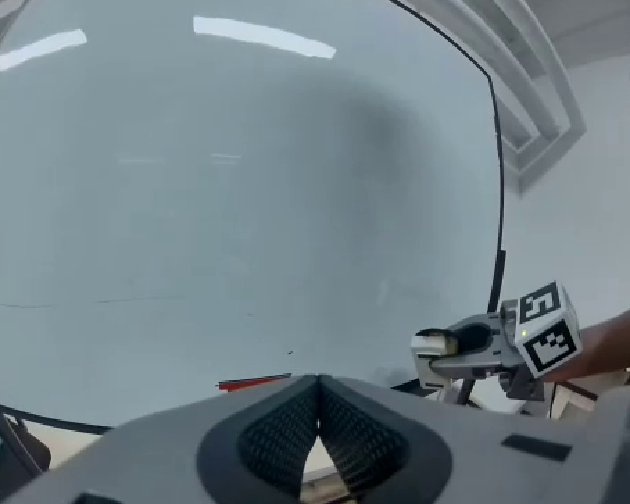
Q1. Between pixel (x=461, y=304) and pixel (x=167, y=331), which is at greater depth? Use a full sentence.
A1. Of pixel (x=461, y=304) and pixel (x=167, y=331), the more distant from the viewpoint is pixel (x=461, y=304).

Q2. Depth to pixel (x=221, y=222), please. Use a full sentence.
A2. In this image, the depth of pixel (x=221, y=222) is roughly 9.3 inches.

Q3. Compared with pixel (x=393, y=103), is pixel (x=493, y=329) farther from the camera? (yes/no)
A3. no

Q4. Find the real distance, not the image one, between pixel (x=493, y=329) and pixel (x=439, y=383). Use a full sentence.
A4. distance from pixel (x=493, y=329) to pixel (x=439, y=383) is roughly 4.6 inches

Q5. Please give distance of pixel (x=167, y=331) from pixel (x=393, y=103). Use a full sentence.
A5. The estimated distance from pixel (x=393, y=103) to pixel (x=167, y=331) is 19.4 inches.

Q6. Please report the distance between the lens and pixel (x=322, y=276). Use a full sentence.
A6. Pixel (x=322, y=276) appears at a camera distance of 11.4 inches.

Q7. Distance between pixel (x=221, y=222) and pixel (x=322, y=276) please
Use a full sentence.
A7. From pixel (x=221, y=222) to pixel (x=322, y=276) it is 5.9 inches.

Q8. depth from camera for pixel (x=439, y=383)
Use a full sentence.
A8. Judging by eye, pixel (x=439, y=383) is 10.1 inches from the camera.

